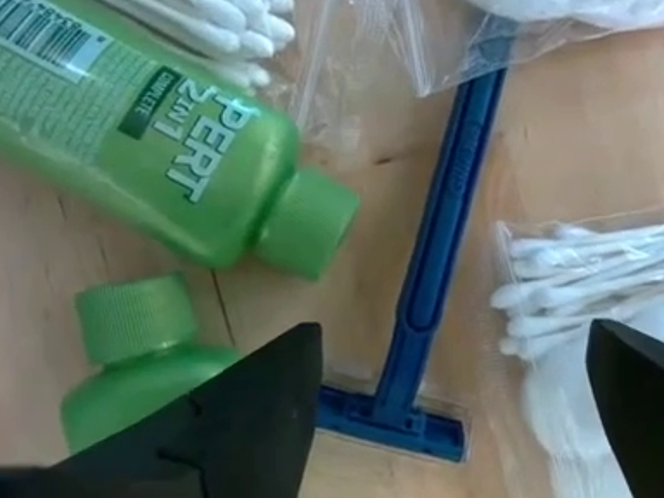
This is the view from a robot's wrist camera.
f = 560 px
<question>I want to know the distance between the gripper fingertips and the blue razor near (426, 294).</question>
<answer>The fingertips are 2.5 centimetres from the blue razor near (426, 294).</answer>
